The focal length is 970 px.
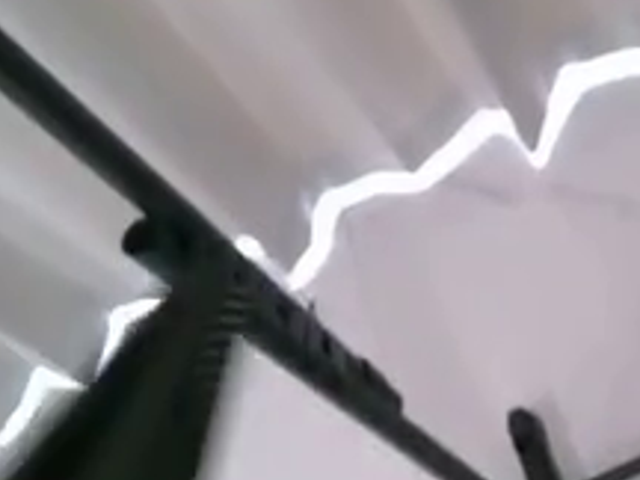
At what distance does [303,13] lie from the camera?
1.24m

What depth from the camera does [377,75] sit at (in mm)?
1327

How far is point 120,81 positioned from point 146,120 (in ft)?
0.21

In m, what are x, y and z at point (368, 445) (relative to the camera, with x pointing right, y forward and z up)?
(0.066, 1.253, -0.269)

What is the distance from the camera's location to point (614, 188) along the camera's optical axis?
127.6 cm

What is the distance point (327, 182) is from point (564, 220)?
1.220 feet

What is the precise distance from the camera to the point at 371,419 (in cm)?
69.2

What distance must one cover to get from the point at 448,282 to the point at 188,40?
460 millimetres

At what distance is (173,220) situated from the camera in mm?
538

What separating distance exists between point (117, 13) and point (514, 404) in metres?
0.66

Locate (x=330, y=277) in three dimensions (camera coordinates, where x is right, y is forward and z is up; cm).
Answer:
(2.0, 144.6, -5.7)

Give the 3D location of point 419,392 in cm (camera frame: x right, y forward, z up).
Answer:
(13.3, 126.4, -20.3)

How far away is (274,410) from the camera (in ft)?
4.47

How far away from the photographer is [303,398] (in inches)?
52.94

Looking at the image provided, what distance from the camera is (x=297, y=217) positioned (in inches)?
58.36

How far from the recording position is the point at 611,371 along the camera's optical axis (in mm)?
1139

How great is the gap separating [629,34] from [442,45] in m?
0.28

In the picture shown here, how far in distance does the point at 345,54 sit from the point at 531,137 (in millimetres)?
299
